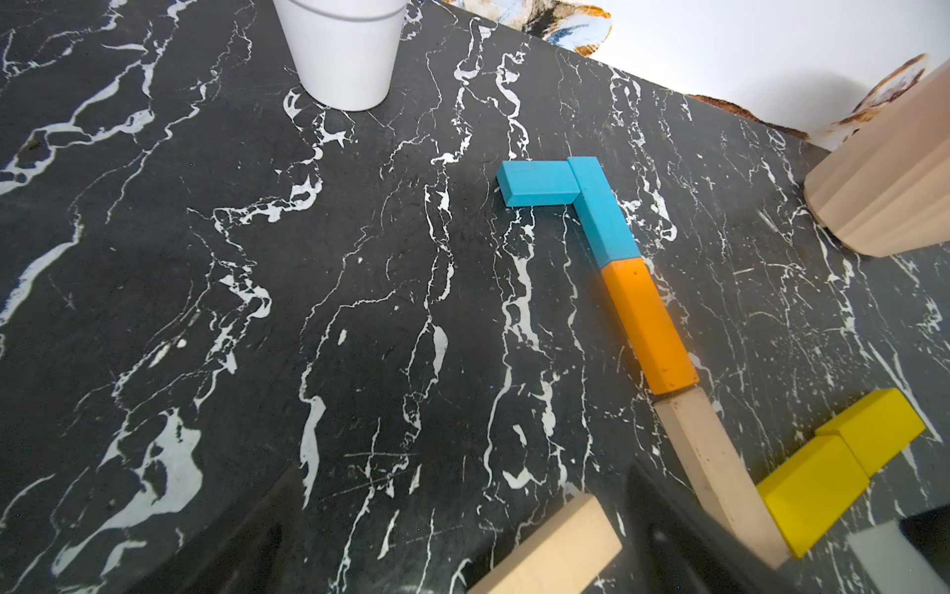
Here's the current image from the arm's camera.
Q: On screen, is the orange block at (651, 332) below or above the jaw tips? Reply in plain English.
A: In the image, the orange block at (651, 332) is above the jaw tips.
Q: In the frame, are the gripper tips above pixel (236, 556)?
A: Yes.
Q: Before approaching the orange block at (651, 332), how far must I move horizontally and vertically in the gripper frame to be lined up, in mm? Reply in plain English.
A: In the gripper frame, pointing the fingers straight at the orange block at (651, 332) calls for a shift of 121 mm right and 34 mm down.
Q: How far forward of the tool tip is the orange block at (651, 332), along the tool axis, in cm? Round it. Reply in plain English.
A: The axial distance from the jaws to the orange block at (651, 332) is 12 cm.
